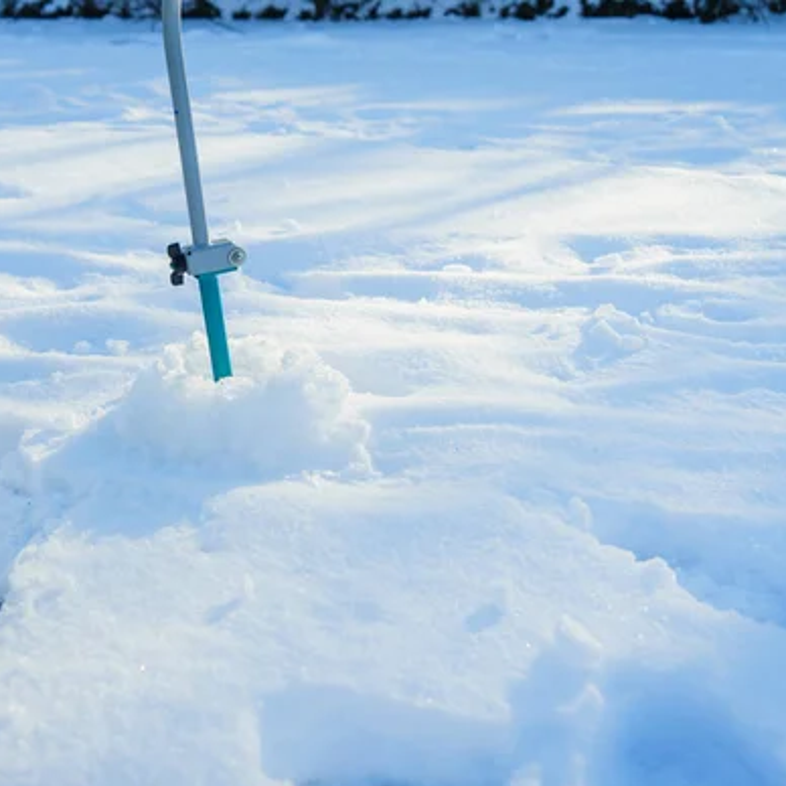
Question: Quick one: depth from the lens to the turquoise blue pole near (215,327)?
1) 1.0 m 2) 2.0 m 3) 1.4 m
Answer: 2

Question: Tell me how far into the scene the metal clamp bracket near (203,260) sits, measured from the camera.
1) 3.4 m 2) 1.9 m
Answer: 2

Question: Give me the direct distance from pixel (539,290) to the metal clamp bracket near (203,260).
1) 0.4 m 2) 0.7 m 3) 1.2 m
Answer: 2

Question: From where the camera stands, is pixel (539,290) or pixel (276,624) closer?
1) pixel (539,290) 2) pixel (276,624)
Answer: 2

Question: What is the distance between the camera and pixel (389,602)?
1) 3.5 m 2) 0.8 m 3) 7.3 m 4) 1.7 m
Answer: 4

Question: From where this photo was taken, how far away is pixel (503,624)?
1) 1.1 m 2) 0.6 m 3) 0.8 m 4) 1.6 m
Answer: 4

